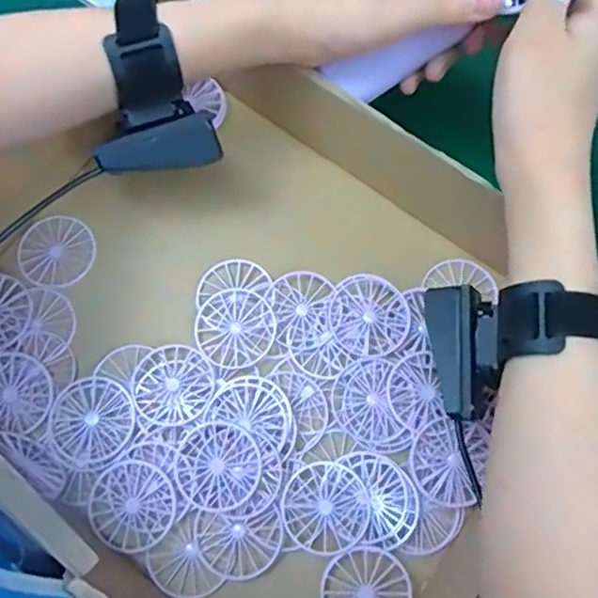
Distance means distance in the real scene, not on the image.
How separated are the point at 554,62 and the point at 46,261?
1.051 feet

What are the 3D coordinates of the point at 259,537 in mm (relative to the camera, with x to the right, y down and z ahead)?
(-23, 138, 352)

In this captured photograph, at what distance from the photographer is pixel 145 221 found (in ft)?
1.513

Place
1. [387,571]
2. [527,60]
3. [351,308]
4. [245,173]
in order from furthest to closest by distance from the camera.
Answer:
[245,173] > [351,308] > [387,571] > [527,60]

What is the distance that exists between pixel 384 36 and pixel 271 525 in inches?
10.96

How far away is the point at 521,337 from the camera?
27.5cm

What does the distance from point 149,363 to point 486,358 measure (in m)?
0.202

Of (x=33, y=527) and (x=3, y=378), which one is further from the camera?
(x=3, y=378)

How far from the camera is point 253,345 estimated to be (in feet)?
1.271

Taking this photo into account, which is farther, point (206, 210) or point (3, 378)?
point (206, 210)

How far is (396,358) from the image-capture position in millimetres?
381

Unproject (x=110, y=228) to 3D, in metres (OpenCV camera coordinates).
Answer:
(-0.140, -0.052, 0.452)

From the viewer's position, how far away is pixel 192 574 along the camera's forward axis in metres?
0.349

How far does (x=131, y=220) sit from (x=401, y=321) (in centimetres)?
21.6

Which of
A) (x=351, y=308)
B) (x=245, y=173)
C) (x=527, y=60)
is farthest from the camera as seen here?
(x=245, y=173)

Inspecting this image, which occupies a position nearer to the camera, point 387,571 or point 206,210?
point 387,571

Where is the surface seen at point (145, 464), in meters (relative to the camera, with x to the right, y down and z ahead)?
(-0.090, 0.098, 0.359)

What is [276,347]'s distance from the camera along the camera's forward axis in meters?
0.389

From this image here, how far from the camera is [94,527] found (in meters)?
0.351

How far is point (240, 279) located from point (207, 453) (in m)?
0.113

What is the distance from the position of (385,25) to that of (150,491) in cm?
28.7

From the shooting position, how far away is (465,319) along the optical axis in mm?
315

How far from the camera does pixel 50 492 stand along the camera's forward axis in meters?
0.334
